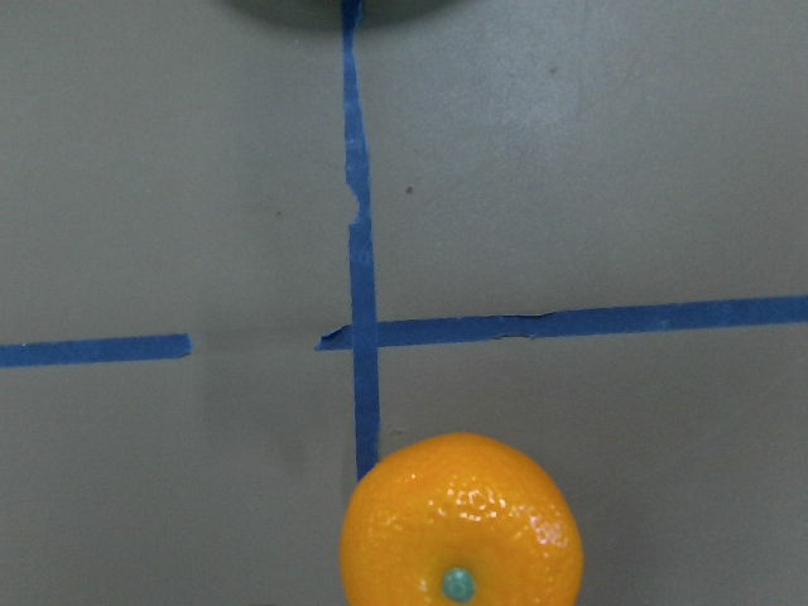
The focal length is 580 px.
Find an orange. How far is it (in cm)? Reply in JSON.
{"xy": [456, 520], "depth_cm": 16.5}
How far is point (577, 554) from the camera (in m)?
0.172
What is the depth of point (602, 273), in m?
0.220
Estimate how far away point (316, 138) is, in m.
0.241
